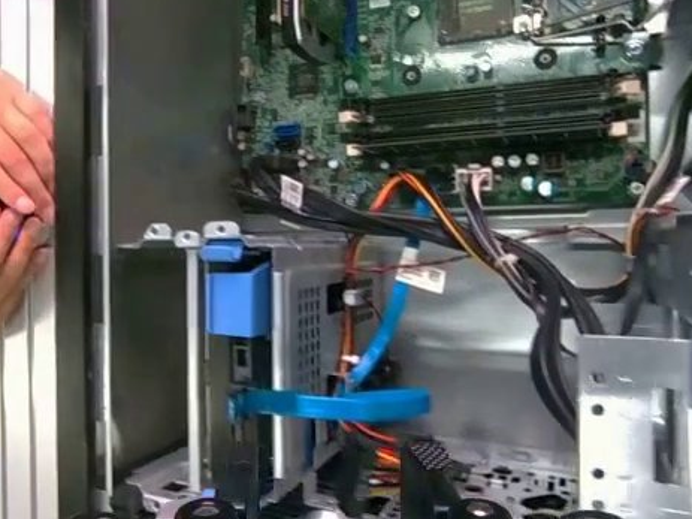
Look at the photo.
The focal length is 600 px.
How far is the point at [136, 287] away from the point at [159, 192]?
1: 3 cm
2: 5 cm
2: 5 cm
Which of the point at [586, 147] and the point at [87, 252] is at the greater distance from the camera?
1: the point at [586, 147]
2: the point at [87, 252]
1: the point at [586, 147]
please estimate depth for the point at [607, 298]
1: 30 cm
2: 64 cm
1: 30 cm
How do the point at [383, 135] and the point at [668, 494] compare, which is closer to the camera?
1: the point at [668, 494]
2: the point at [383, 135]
1: the point at [668, 494]
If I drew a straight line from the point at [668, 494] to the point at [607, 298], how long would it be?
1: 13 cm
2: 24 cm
1: 13 cm
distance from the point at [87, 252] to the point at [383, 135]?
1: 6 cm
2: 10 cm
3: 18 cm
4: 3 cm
3: 18 cm
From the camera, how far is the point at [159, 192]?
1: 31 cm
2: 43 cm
1: 31 cm
